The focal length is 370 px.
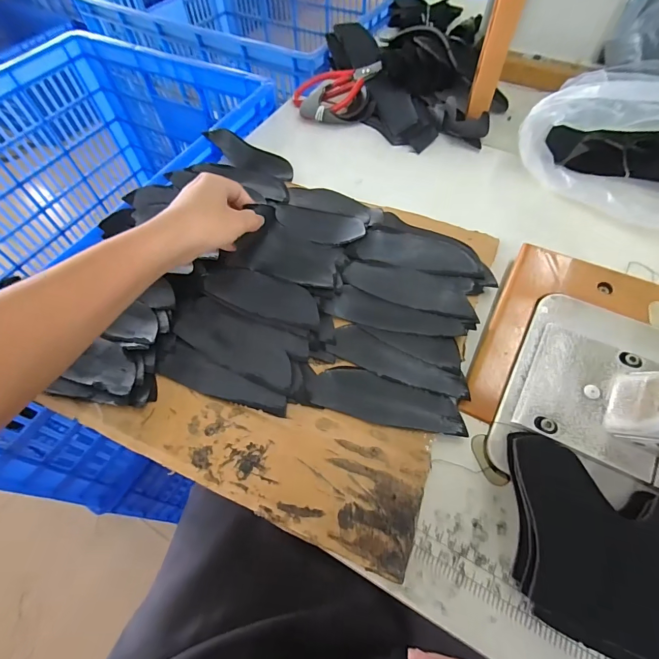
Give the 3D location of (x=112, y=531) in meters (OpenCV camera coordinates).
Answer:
(-0.576, 0.537, 0.980)

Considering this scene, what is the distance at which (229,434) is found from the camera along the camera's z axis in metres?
0.316

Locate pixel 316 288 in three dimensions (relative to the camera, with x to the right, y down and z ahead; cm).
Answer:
(-1.4, -4.2, 37.8)

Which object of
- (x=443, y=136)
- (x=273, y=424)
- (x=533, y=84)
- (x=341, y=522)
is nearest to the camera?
(x=341, y=522)

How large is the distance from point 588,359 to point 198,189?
358 mm

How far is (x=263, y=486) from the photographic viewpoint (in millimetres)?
295

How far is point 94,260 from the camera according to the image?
24.5cm

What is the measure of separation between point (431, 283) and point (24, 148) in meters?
0.818

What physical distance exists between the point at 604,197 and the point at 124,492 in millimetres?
857

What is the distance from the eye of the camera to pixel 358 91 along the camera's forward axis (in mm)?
561

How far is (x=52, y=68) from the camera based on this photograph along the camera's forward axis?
2.266 ft

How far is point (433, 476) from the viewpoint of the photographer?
29.8cm

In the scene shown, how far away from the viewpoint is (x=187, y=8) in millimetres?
1050

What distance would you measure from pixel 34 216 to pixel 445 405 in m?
0.897

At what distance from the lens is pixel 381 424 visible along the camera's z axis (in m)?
0.314

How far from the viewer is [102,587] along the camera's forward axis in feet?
3.044

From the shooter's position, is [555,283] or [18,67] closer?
[555,283]

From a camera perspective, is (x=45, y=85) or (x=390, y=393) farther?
(x=45, y=85)

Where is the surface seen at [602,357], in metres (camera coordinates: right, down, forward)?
(0.233, 0.024, 0.314)

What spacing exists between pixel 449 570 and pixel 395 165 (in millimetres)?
466

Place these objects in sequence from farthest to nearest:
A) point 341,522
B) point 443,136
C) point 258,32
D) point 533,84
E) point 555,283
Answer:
1. point 258,32
2. point 533,84
3. point 443,136
4. point 555,283
5. point 341,522

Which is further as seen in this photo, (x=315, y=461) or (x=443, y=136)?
(x=443, y=136)

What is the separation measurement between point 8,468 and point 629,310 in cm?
70.2
